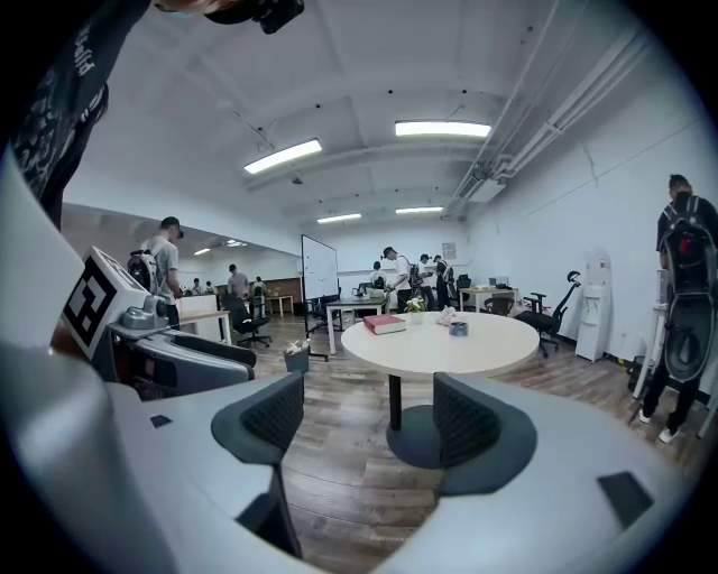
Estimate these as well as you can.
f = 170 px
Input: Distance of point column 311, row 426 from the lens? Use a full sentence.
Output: The camera sees point column 311, row 426 at a depth of 1.033 m.
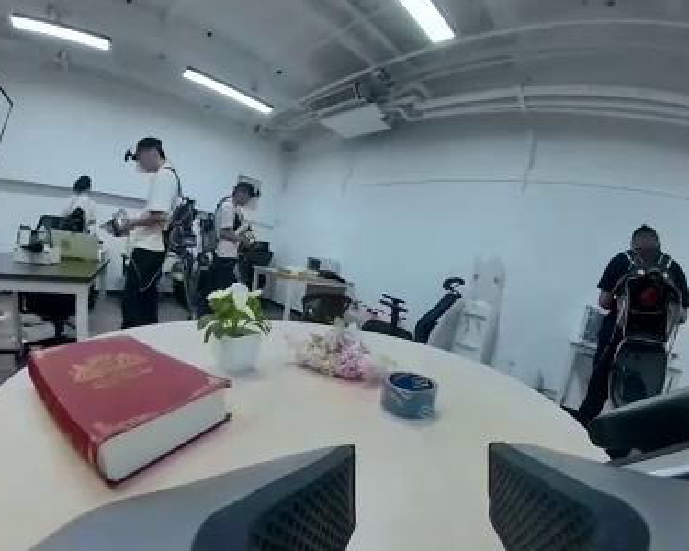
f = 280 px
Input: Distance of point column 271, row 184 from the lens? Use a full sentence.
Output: The camera sees point column 271, row 184 at a depth of 5.575 m.
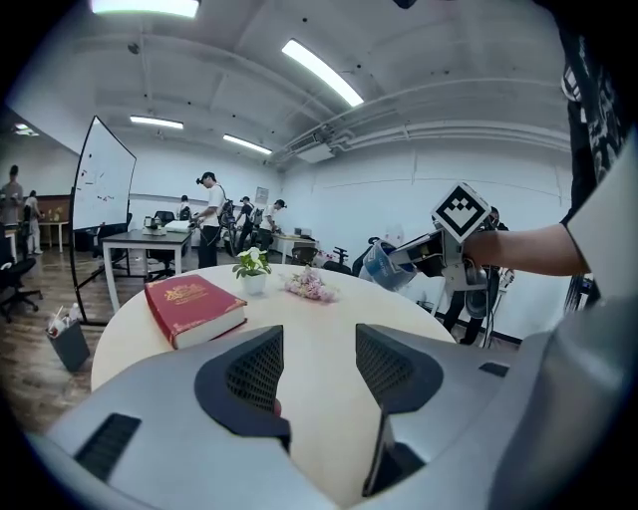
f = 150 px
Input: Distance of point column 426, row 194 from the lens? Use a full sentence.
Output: The camera sees point column 426, row 194 at a depth of 2.174 m.
